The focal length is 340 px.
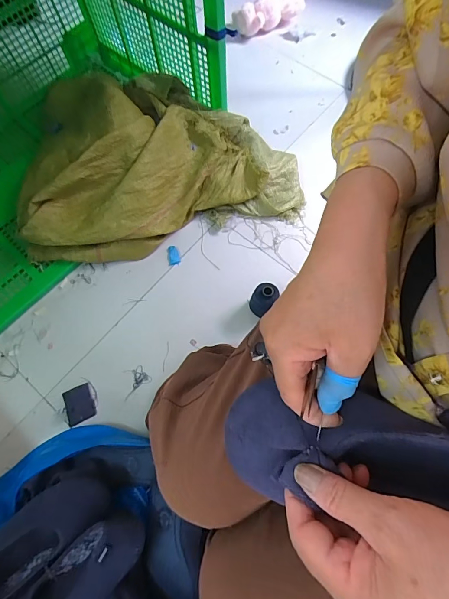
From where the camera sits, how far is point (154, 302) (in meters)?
0.834

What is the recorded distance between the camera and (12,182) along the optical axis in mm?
943

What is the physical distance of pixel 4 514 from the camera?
58.9 cm

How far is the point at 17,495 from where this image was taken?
1.941ft

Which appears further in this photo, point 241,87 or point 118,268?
point 241,87

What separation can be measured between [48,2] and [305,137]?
31.77 inches

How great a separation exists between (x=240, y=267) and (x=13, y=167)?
28.23 inches

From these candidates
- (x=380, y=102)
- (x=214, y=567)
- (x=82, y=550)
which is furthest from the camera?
(x=82, y=550)

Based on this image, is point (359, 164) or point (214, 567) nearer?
point (359, 164)

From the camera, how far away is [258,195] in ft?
2.875

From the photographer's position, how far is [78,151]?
807 millimetres

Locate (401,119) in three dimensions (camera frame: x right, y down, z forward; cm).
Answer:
(12.3, -12.6, 23.5)

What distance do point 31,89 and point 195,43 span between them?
557 mm

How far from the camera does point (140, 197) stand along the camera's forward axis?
0.801m

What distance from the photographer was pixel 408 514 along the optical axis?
18.0 centimetres

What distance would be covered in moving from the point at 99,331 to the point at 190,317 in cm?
22.6

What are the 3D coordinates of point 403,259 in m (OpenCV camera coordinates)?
(0.149, -0.033, 0.281)

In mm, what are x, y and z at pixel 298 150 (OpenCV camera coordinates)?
(237, -479, 1081)

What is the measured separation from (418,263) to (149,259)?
698 mm

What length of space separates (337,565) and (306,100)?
117.8 centimetres

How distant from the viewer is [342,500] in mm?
200

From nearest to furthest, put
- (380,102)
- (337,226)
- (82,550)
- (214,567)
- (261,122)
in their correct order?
(337,226), (380,102), (214,567), (82,550), (261,122)
